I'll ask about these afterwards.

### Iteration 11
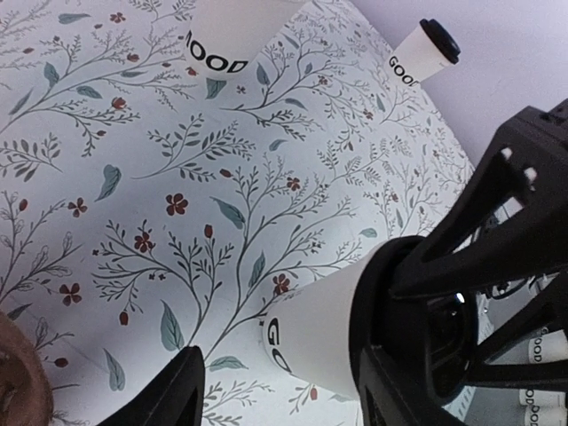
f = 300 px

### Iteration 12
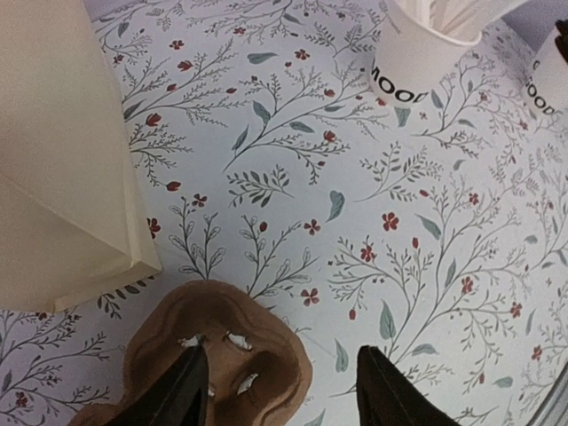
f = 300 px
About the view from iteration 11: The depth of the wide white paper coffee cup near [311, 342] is 134 millimeters.

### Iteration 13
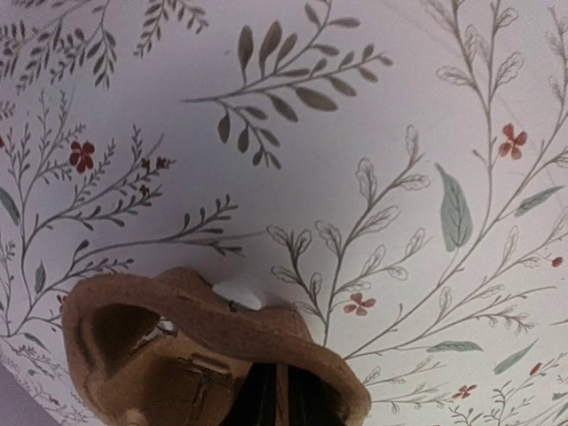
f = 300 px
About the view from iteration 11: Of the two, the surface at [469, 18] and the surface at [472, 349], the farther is the surface at [469, 18].
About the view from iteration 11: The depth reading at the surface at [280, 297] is 214 millimeters.

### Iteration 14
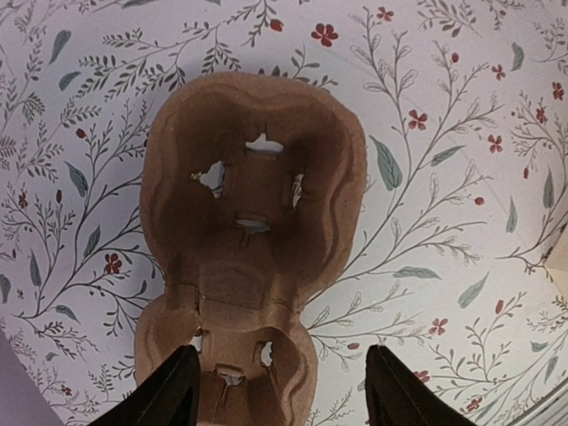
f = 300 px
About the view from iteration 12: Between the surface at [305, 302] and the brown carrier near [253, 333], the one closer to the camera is the brown carrier near [253, 333].
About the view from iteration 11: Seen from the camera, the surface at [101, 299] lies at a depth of 154 millimeters.
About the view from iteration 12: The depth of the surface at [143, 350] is 158 millimeters.
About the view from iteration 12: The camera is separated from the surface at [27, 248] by 94 millimeters.
